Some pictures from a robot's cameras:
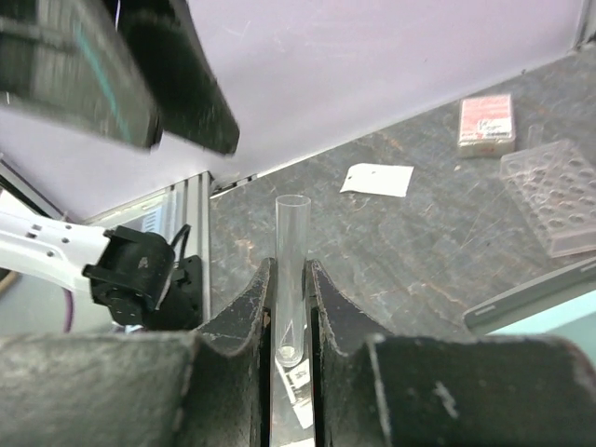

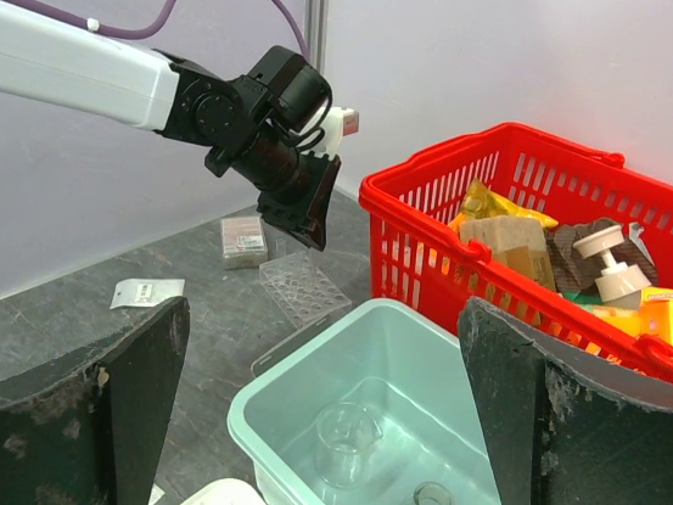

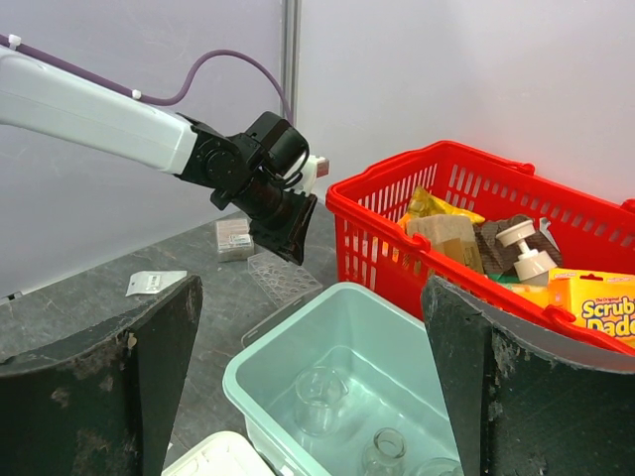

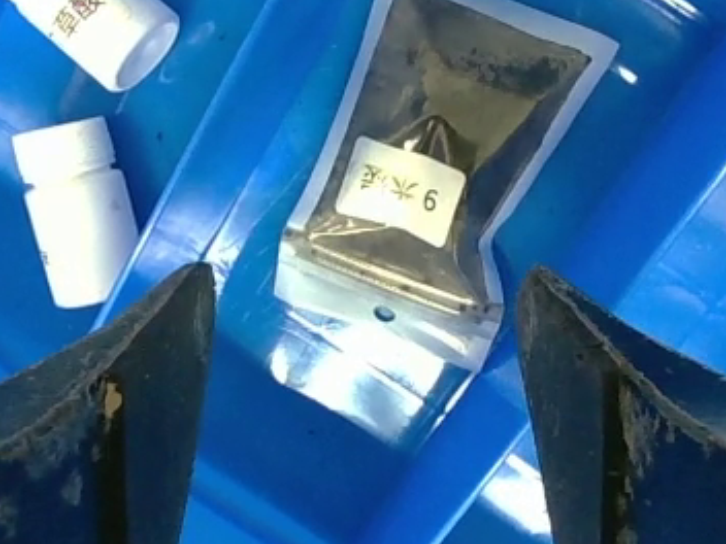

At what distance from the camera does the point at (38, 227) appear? 8 inches
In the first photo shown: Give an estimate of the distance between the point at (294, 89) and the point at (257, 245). 11 inches
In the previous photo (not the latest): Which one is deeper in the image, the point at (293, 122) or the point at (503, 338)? the point at (293, 122)
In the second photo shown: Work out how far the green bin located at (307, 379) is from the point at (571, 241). 13 inches
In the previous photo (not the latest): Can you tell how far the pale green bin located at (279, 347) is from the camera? 17 inches
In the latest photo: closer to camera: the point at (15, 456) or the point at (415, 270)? the point at (15, 456)
